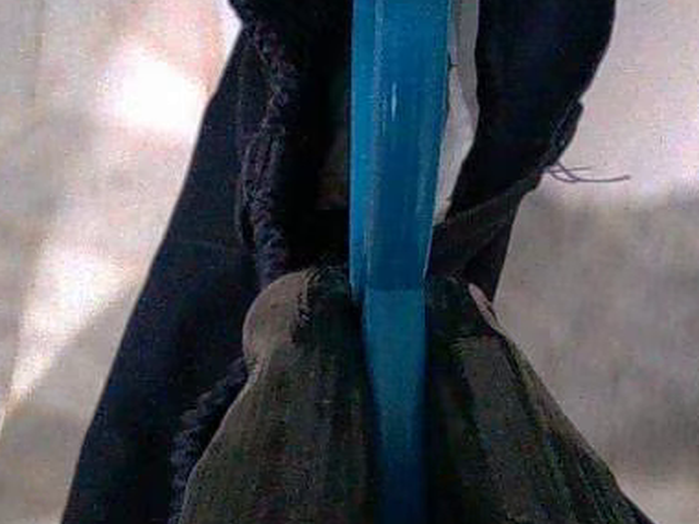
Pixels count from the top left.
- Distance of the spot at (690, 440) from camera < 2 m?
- Yes
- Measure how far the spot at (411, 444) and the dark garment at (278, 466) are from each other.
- Measured in 3D, the distance from the spot at (411, 444) to the dark garment at (278, 466) is 0.016 m.
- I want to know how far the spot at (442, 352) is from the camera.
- In this image, the depth of the spot at (442, 352) is roughly 0.077 m.
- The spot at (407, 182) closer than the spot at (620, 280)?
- Yes
